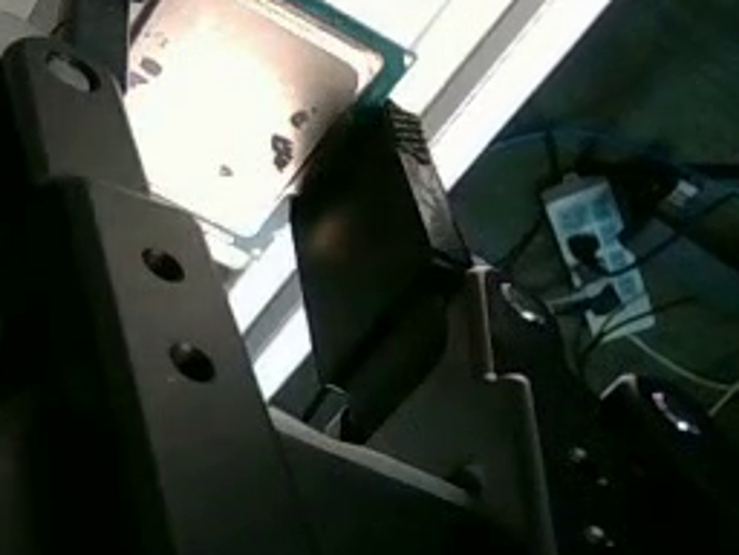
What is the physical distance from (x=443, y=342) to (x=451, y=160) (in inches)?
8.31

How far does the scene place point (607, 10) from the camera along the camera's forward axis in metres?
1.234

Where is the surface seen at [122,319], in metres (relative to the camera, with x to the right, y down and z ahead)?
(-0.018, 0.003, 0.080)

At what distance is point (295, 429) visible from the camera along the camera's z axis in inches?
3.74

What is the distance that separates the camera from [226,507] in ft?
0.237

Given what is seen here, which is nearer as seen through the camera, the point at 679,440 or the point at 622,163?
the point at 679,440

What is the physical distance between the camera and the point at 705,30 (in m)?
1.256

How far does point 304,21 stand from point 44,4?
1.28 inches

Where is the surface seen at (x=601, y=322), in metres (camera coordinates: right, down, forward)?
(0.276, 0.052, 1.468)

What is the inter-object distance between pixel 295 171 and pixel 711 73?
3.964 ft

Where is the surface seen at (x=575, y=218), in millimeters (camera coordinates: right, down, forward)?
(231, -70, 1377)

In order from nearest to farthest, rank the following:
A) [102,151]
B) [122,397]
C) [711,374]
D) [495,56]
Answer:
[122,397]
[102,151]
[495,56]
[711,374]

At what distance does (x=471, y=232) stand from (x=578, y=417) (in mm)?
1304

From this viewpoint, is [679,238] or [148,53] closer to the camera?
[148,53]

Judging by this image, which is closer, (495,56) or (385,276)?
(385,276)

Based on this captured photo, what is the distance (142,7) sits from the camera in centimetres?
13.8

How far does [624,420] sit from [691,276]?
53.25 inches

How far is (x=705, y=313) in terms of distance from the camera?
4.861 ft

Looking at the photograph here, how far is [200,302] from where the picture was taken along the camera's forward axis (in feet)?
0.291

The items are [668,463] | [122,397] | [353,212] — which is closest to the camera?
[122,397]

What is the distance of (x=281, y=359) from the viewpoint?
14.85 inches

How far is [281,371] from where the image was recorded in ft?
1.249

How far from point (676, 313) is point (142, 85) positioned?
1.395 m
